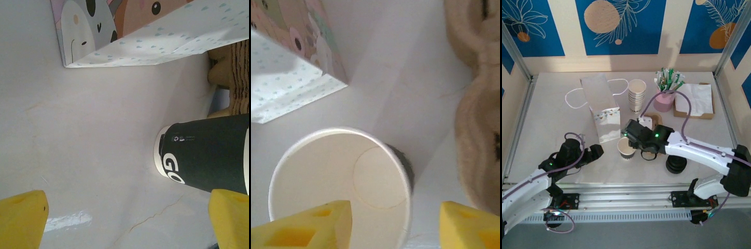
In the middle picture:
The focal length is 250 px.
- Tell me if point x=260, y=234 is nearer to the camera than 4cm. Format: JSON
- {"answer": false}
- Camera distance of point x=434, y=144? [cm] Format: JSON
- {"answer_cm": 23}
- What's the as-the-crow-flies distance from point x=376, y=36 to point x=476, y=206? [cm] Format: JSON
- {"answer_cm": 19}
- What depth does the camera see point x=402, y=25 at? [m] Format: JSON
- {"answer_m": 0.25}
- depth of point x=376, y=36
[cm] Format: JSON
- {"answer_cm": 26}
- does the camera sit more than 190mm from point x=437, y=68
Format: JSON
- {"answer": true}
